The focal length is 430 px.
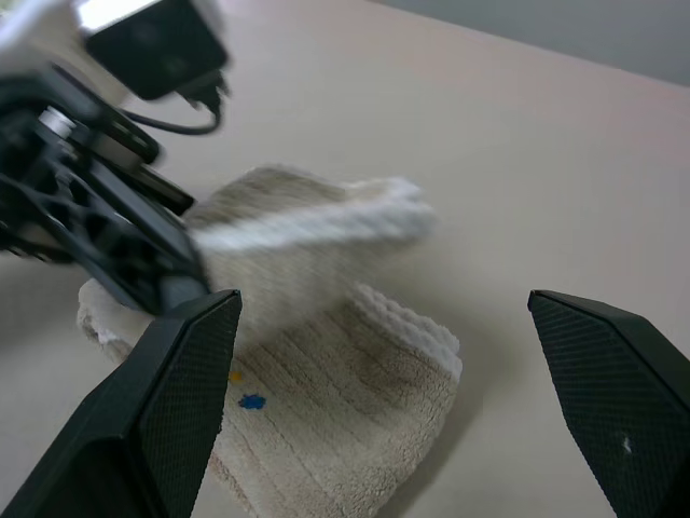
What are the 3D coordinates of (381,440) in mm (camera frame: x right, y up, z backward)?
(17, -77, -181)

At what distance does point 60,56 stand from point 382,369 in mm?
173

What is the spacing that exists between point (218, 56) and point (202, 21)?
1.1cm

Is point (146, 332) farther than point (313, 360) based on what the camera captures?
No

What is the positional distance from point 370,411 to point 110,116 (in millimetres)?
153

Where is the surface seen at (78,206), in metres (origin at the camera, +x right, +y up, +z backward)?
(-0.078, 0.016, -0.125)

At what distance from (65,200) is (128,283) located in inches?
1.19

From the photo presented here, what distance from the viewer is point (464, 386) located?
202mm

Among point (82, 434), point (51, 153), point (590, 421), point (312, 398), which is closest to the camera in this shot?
point (82, 434)

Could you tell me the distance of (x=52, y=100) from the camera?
12.5 cm

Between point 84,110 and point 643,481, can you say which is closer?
point 643,481

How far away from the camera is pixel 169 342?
7.0 cm

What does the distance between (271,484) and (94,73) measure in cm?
16.3

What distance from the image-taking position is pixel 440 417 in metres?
0.190

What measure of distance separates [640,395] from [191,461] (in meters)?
0.073

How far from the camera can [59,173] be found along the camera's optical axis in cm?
12.4

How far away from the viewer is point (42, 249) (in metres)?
0.136

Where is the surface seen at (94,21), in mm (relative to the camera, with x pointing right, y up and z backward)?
(-71, 70, -122)

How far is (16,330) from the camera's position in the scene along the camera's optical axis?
215mm

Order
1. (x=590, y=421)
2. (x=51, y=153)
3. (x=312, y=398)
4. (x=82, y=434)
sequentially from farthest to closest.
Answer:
(x=312, y=398), (x=51, y=153), (x=590, y=421), (x=82, y=434)

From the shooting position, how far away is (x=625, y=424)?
2.71 inches

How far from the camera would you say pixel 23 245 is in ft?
0.437
